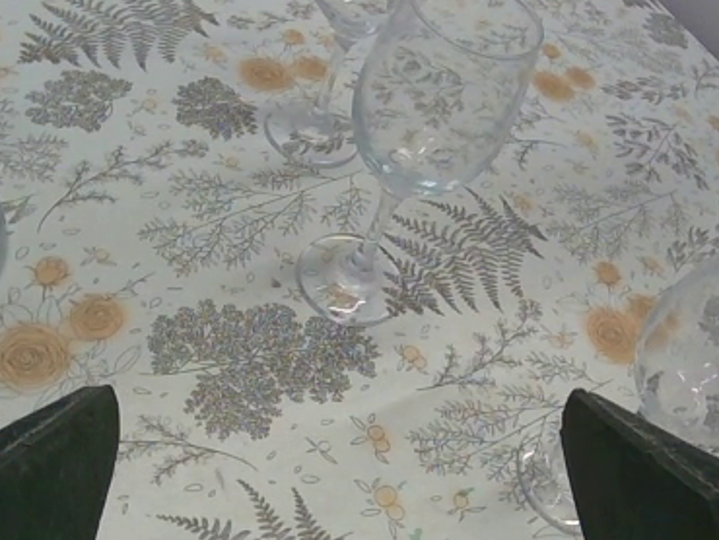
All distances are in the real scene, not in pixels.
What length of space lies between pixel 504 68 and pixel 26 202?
0.939 ft

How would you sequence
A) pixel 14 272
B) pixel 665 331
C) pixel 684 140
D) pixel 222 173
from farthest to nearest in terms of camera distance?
pixel 684 140 > pixel 222 173 > pixel 14 272 > pixel 665 331

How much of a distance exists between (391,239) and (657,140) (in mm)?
310

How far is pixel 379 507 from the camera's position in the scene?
0.39 m

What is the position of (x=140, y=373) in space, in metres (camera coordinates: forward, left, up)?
(0.398, 0.115, -0.055)

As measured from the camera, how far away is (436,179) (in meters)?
0.36

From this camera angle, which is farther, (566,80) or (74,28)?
(566,80)

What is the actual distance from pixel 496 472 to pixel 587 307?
0.16 m

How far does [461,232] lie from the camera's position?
53.6 cm

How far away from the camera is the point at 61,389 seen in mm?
381

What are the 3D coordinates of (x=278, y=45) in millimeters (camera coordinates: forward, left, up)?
(605, 63, 175)

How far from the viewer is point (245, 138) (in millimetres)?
530

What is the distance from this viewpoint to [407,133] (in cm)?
34.8

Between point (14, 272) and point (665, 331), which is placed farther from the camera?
point (14, 272)

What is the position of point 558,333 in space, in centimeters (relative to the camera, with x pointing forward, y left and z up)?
(50.4, -13.1, -4.2)

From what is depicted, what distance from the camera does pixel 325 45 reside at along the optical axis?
62.3cm

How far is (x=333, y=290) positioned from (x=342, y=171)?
0.351 ft

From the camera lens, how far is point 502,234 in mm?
546

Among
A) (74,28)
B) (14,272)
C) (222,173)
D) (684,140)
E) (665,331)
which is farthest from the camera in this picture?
(684,140)

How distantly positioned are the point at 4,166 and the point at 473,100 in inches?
11.42

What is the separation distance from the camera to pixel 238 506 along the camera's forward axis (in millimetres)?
370

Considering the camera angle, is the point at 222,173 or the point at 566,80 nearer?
the point at 222,173

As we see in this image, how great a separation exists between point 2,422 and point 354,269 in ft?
0.72
